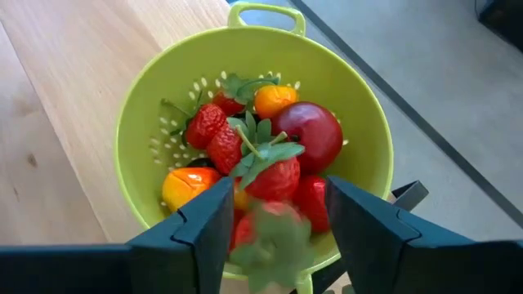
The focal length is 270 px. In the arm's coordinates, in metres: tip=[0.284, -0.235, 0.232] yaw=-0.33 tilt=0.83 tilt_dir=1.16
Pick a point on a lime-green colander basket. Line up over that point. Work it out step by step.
Lime-green colander basket: pixel (253, 51)
Where the gripper would land: (275, 205)
Gap right in the picture: about -0.011 m
Gap up in the picture: about 0.110 m
Picture right, in the arm's axes = (cos(yaw), sin(yaw)) = (cos(-0.33), sin(-0.33)) = (0.946, -0.324)
Picture up, in the arm's axes = (-sin(yaw), cos(yaw)) = (0.324, 0.946)
Move = gap right * picture right + gap up * picture up = -0.011 * (0.946, -0.324) + 0.110 * (0.324, 0.946) = (0.025, 0.108) m
Target = tip + move = (0.284, -0.235) + (0.025, 0.108) = (0.309, -0.127) m
Distance to move = sqrt(0.025^2 + 0.108^2) = 0.111 m
Already lined up (within 0.02 m)? 0.111 >= 0.02, so no
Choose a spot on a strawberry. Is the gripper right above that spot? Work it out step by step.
Strawberry: pixel (309, 194)
Where the gripper would land: (275, 205)
Gap right in the picture: about 0.020 m
Gap up in the picture: about 0.008 m
Picture right, in the arm's axes = (cos(yaw), sin(yaw)) = (cos(-0.33), sin(-0.33)) = (0.946, -0.324)
Picture up, in the arm's axes = (-sin(yaw), cos(yaw)) = (0.324, 0.946)
Move = gap right * picture right + gap up * picture up = 0.020 * (0.946, -0.324) + 0.008 * (0.324, 0.946) = (0.022, 0.001) m
Target = tip + move = (0.284, -0.235) + (0.022, 0.001) = (0.306, -0.234) m
Distance to move = sqrt(0.022^2 + 0.001^2) = 0.022 m
Lined up (within 0.02 m)? 0.022 >= 0.02, so no
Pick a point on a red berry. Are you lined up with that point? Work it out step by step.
Red berry: pixel (206, 123)
Where the gripper would land: (275, 205)
Gap right in the picture: about -0.040 m
Gap up in the picture: about 0.057 m
Picture right, in the arm's axes = (cos(yaw), sin(yaw)) = (cos(-0.33), sin(-0.33)) = (0.946, -0.324)
Picture up, in the arm's axes = (-sin(yaw), cos(yaw)) = (0.324, 0.946)
Move = gap right * picture right + gap up * picture up = -0.040 * (0.946, -0.324) + 0.057 * (0.324, 0.946) = (-0.019, 0.067) m
Target = tip + move = (0.284, -0.235) + (-0.019, 0.067) = (0.265, -0.168) m
Distance to move = sqrt((-0.019)^2 + 0.067^2) = 0.070 m
Lined up (within 0.02 m)? 0.070 >= 0.02, so no
